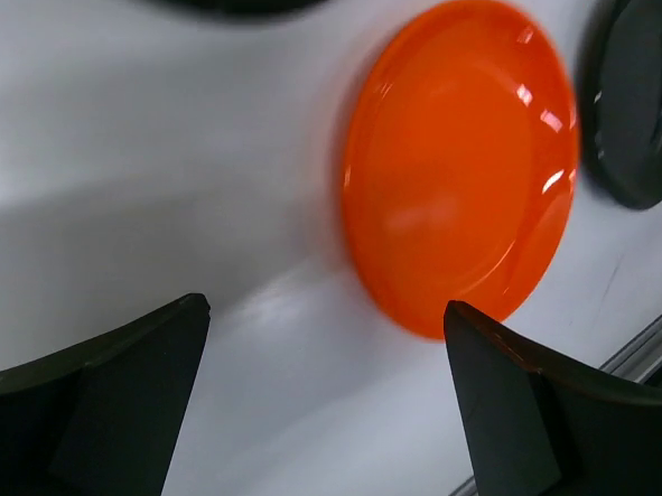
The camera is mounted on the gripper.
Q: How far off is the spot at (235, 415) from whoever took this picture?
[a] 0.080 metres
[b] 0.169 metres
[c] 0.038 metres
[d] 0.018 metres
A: [b] 0.169 metres
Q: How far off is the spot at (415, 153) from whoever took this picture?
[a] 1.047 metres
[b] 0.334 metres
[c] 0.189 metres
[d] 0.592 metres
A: [c] 0.189 metres
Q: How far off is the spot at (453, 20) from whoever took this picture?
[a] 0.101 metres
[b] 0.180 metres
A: [b] 0.180 metres
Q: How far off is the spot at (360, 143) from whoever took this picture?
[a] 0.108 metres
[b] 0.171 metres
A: [b] 0.171 metres
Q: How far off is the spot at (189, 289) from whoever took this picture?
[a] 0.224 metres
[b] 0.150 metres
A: [b] 0.150 metres
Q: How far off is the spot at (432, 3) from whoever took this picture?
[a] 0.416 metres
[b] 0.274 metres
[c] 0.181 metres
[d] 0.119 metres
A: [c] 0.181 metres
